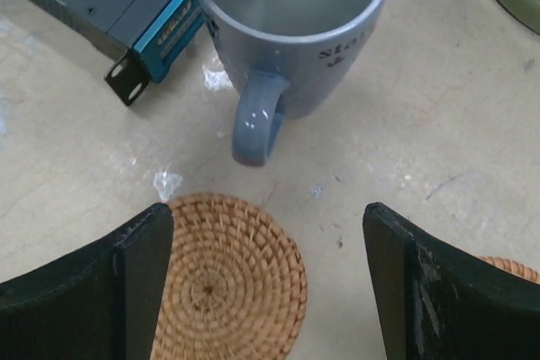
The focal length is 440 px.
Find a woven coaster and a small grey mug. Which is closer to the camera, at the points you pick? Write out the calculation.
Woven coaster: at (233, 310), depth ≈ 23.3 cm
Small grey mug: at (313, 16), depth ≈ 19.6 cm
Depths: 19.6 < 23.3
Closer: small grey mug
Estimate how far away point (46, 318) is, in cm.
6.7
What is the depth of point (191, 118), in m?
0.259
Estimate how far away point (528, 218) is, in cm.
25.3
